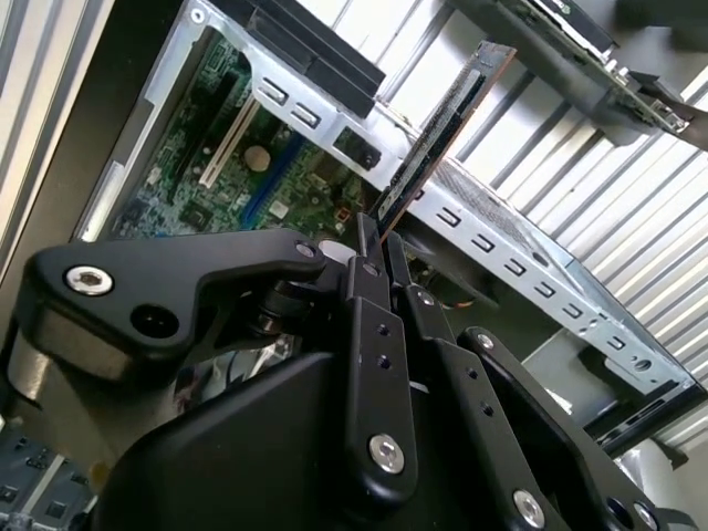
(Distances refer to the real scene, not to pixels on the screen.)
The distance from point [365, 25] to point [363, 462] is 31 cm.
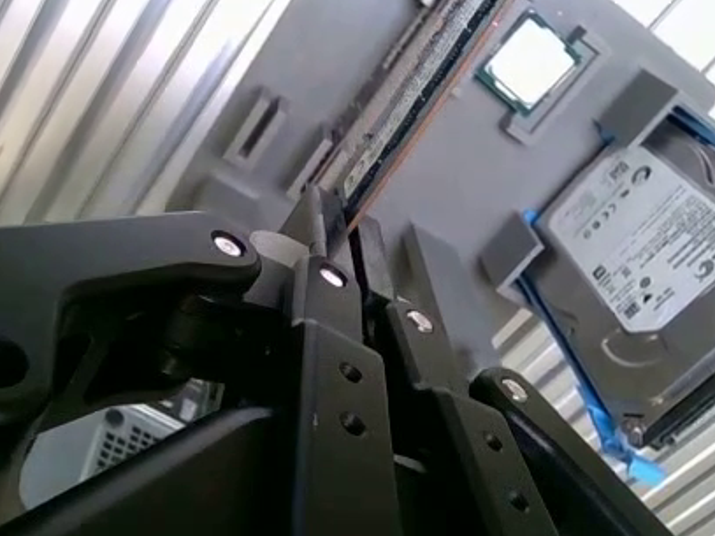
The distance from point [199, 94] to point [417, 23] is 11 cm.
